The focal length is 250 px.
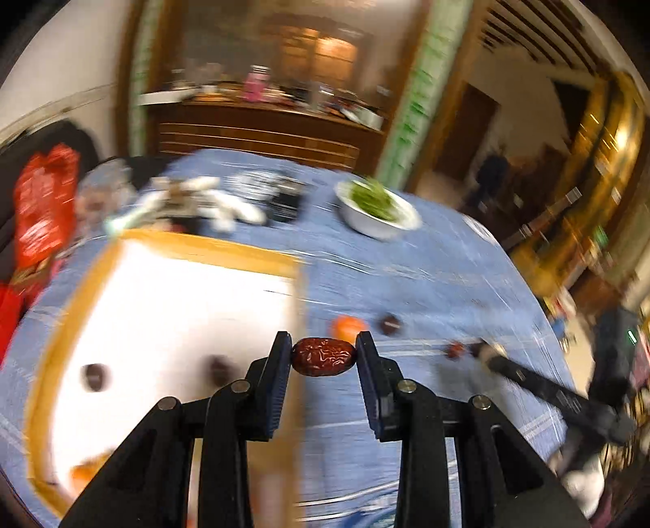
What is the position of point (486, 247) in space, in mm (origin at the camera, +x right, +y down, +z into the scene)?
(412, -64, 535)

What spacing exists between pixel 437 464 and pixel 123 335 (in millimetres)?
268

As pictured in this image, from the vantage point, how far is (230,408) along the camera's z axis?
2.49 inches

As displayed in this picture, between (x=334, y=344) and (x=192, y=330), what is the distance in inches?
6.77

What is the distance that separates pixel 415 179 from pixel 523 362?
1134 millimetres

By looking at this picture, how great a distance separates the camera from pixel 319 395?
20.7 cm

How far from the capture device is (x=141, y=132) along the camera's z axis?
978 millimetres

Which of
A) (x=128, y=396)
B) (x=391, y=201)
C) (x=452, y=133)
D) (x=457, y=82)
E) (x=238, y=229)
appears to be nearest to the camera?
(x=128, y=396)

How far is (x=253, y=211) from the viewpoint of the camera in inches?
13.07

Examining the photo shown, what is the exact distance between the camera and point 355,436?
0.18 m

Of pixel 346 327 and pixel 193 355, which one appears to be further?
pixel 346 327

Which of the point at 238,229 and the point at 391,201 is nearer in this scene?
the point at 238,229

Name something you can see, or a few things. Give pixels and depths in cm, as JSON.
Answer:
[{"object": "yellow-rimmed white tray", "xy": [211, 252], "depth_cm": 26.4}]

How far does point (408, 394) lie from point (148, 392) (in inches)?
8.25

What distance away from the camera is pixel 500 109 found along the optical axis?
3.08 metres

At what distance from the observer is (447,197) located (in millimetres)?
3141

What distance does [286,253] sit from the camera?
332 mm

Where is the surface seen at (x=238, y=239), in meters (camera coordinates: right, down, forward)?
(-0.116, -0.046, 0.323)
